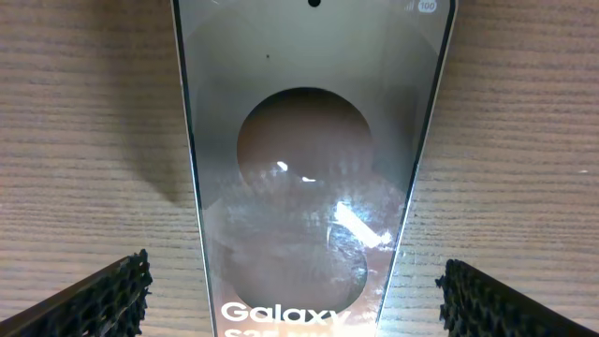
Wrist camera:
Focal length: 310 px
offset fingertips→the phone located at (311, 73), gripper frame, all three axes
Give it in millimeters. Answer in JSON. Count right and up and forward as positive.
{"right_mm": 4, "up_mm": 56, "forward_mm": 33}
